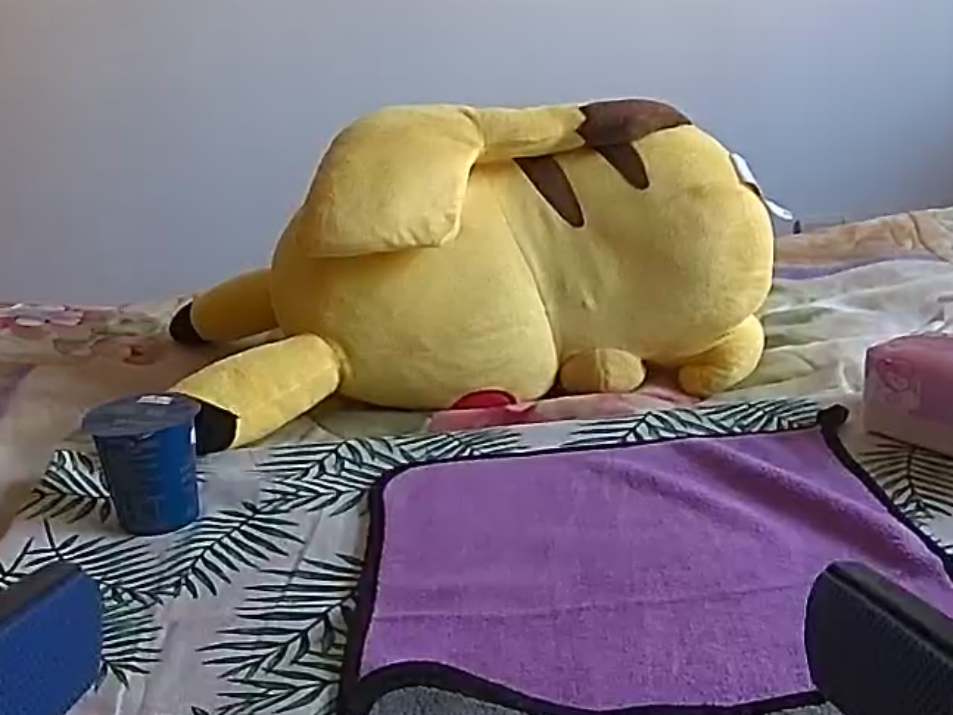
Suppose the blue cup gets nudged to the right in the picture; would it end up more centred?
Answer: yes
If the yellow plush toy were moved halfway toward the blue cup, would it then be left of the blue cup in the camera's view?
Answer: no
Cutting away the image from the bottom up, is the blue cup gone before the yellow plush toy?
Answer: yes
